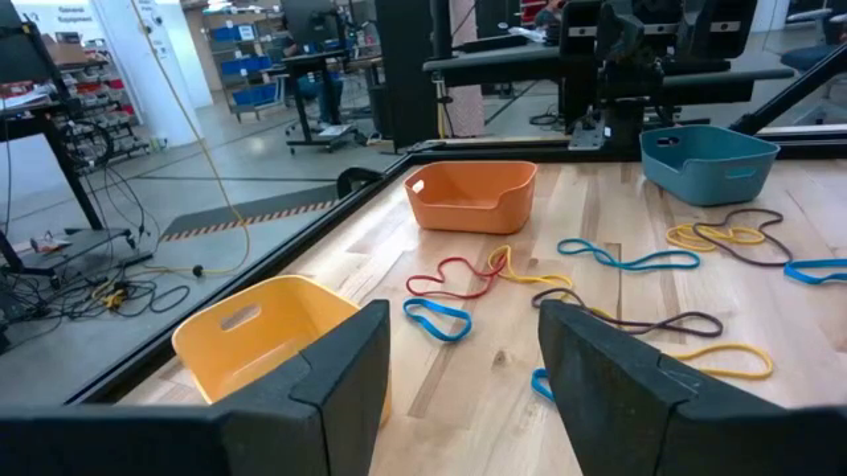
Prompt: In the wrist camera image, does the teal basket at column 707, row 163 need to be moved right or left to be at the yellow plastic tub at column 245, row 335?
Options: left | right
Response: left

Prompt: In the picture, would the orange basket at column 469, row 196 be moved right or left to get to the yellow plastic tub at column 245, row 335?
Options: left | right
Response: left

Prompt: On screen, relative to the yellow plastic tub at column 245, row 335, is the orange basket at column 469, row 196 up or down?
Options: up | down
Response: up

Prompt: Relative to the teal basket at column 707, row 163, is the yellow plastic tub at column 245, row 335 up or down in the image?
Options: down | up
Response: down

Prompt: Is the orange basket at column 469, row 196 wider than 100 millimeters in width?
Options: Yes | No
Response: Yes

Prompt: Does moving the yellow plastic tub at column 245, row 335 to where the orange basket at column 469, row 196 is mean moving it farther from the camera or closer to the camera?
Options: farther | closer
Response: farther

